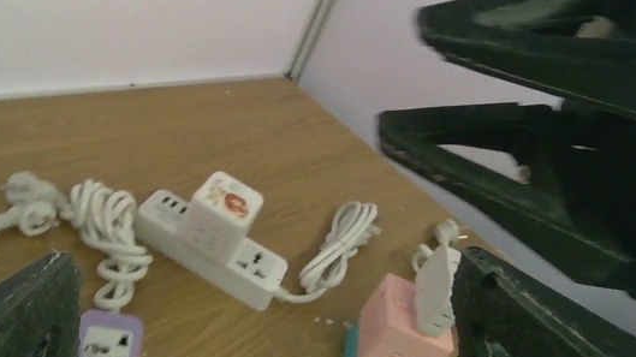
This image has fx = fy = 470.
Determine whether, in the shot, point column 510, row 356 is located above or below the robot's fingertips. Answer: Below
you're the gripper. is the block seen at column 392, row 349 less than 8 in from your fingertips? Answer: No
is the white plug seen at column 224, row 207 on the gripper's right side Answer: No
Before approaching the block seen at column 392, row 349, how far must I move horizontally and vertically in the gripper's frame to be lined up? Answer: 4.3 in to the right and 10.8 in down
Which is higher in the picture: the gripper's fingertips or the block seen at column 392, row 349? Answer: The gripper's fingertips
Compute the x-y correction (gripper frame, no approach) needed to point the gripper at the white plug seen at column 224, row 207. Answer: 1.4 in to the left and 7.4 in down
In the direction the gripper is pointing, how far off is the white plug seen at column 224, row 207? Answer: 10.8 in
